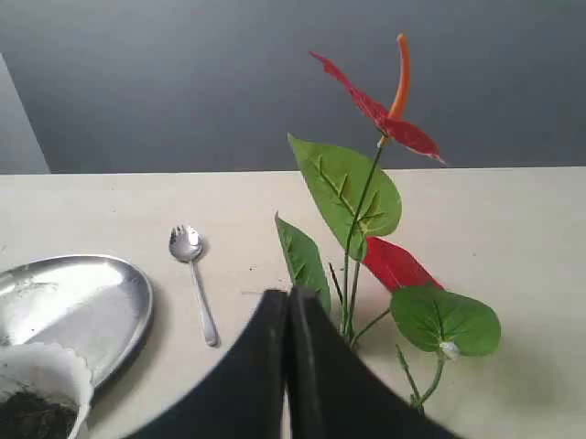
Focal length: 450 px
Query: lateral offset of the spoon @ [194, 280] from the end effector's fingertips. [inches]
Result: left: 3.9
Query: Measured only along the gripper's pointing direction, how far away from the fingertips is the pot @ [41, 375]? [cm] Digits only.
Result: 13.1
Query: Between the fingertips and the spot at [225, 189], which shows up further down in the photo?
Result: the fingertips
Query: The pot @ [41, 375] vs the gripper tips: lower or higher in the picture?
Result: lower
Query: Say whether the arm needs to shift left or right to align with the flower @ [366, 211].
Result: right
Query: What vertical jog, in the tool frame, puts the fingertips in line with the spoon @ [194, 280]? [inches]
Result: down: 6.9
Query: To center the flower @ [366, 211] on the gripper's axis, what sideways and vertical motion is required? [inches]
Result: right: 2.3, then down: 2.0
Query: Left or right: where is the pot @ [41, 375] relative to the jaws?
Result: left
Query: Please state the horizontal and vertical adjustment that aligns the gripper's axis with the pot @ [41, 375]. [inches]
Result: left: 6.1, then down: 5.2
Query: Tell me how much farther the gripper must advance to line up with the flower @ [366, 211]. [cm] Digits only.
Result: 20.3
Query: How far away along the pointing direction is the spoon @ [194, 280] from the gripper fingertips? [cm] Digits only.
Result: 32.1
